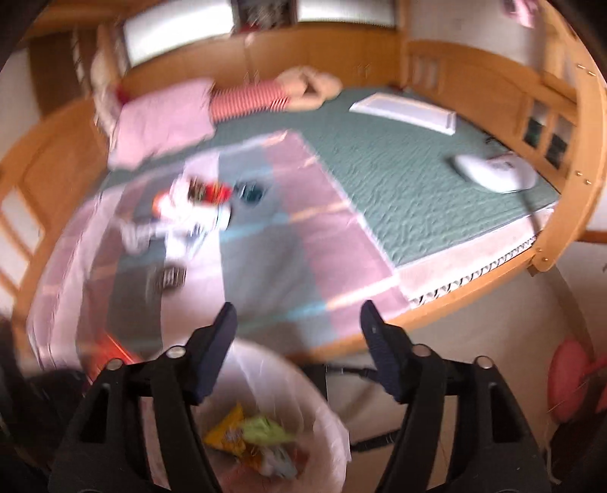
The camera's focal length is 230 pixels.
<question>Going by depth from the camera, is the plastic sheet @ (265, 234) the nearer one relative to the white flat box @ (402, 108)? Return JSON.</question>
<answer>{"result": true}</answer>
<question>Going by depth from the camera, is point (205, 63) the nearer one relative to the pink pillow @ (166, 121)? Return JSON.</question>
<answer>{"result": false}</answer>
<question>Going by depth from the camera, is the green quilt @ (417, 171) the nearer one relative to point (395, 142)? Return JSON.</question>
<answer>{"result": true}</answer>
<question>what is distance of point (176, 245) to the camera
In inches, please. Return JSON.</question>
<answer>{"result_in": 17.7}</answer>
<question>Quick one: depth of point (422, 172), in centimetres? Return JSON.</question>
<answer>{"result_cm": 57.2}</answer>
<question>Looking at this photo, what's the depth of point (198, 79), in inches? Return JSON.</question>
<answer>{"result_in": 42.4}</answer>
